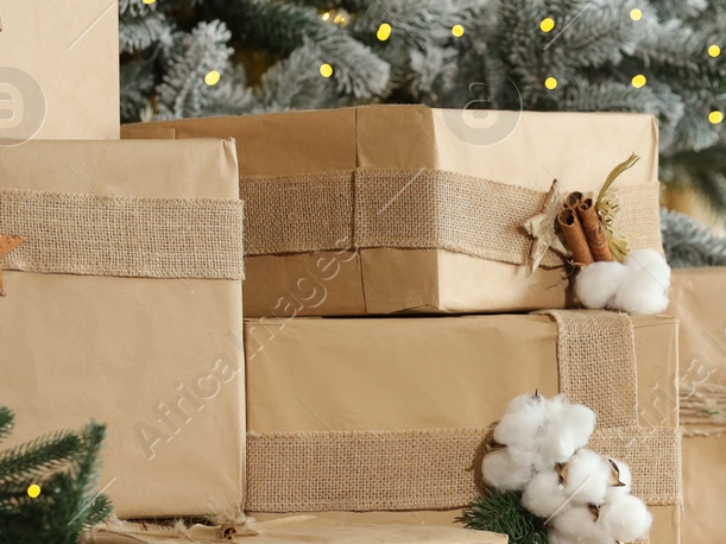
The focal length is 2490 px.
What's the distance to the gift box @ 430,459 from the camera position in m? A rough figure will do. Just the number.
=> 2.1
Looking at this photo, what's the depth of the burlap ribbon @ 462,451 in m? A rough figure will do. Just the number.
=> 2.1
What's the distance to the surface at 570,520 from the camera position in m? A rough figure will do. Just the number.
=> 2.1
